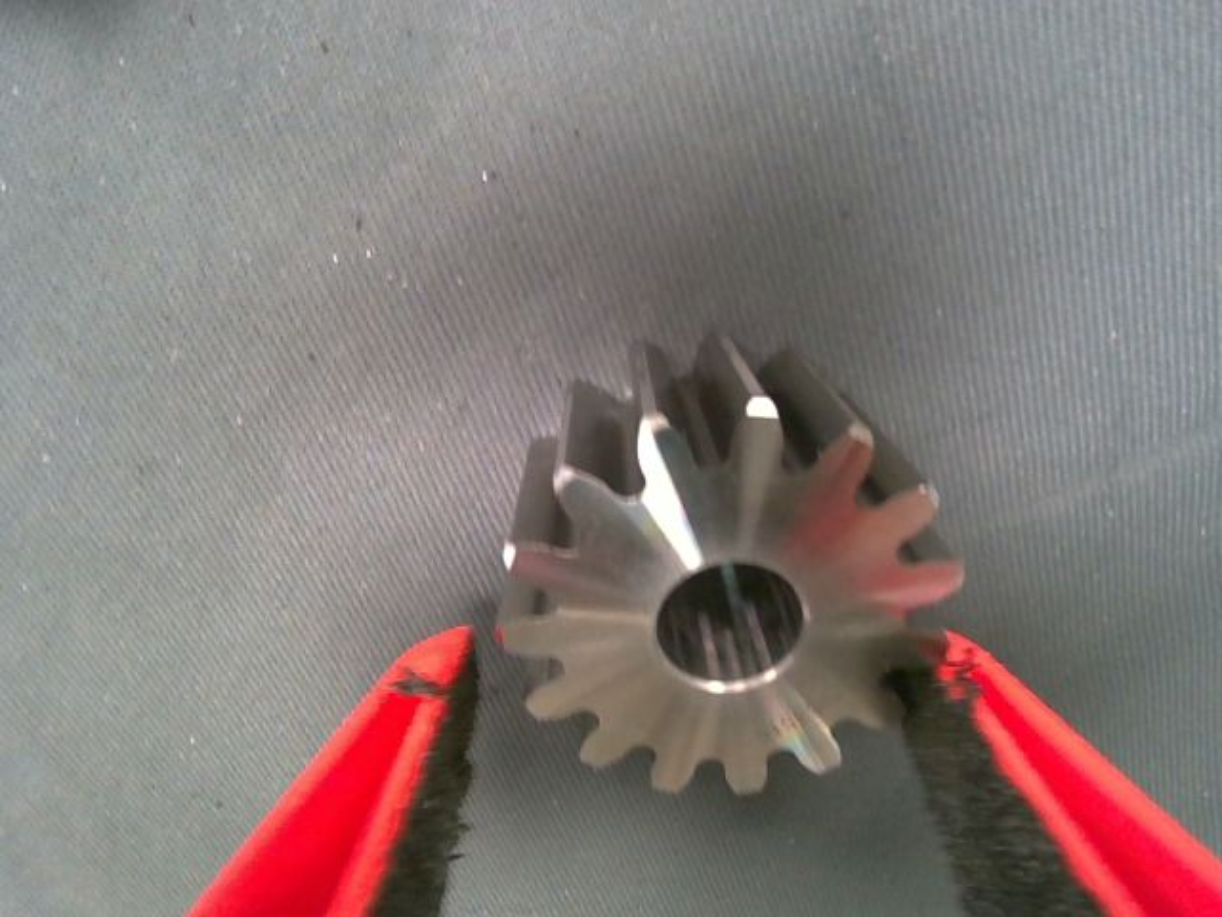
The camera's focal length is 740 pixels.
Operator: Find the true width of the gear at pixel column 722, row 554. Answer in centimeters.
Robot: 4.9 cm, roughly.
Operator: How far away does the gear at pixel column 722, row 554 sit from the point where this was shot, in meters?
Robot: Somewhere near 0.075 m.
